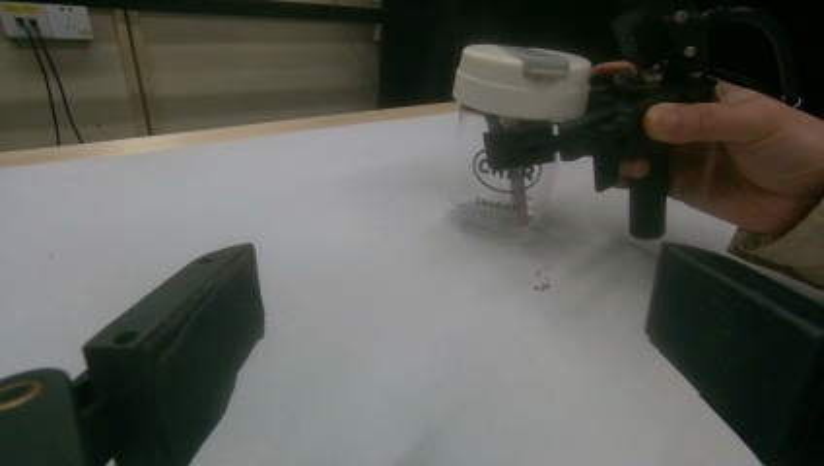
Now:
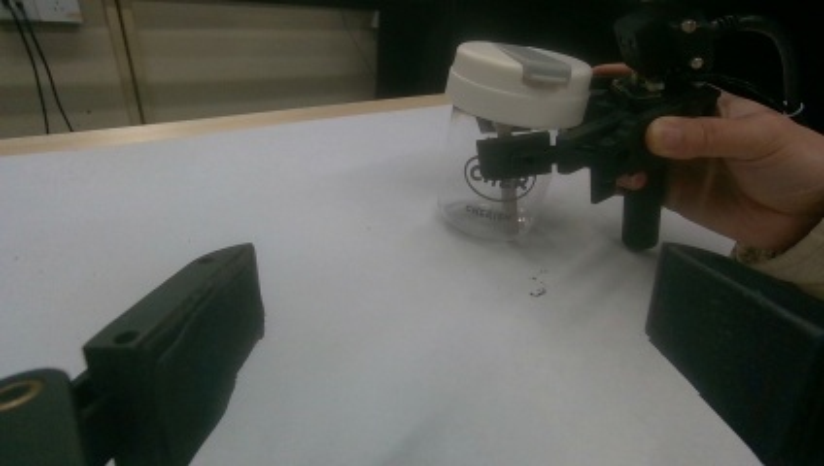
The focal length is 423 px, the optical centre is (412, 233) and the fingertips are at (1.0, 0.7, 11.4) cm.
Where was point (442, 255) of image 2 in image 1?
[450, 251]
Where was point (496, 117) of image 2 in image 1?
[501, 111]
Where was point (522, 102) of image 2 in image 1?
[524, 94]
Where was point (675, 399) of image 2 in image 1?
[679, 396]
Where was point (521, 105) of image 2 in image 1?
[523, 98]
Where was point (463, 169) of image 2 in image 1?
[472, 164]
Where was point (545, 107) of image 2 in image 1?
[545, 99]
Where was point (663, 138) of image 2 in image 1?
[660, 123]
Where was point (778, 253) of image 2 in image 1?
[778, 236]
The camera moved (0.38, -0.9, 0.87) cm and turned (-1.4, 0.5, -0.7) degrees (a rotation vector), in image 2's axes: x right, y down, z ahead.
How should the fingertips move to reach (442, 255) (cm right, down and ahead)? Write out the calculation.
In image 1: (450, 251)
Lens distortion: small
Without the rotation = (450, 251) rotated by (1.4, -0.5, 0.7) degrees = (446, 241)
Disparity in y = 241 - 255 = -14 px
Pixels from centre = 241 - 233 = 8 px
Depth = (focal length * move down - pixels from centre * move ahead) / disparity = (423 * (-0.9) - 8 * 0.87) / (-14) = (-380.7 - 6.96) / (-14) = -387.66 / (-14) = 27.7 cm
Right of the camera = (x - centre x) * depth / focal length = (442 - 412) * 27.7 / 423 = 2.0 cm
Down from the camera = (y - centre y) * depth / focal length = (255 - 233) * 27.7 / 423 = 1.4 cm
From the fingertips = (right, down, depth) - fingertips = (2.0, 1.4, 27.7) - (1.0, 0.7, 11.4) = (1.0, 0.7, 16.3) cm
Between the fingers? no
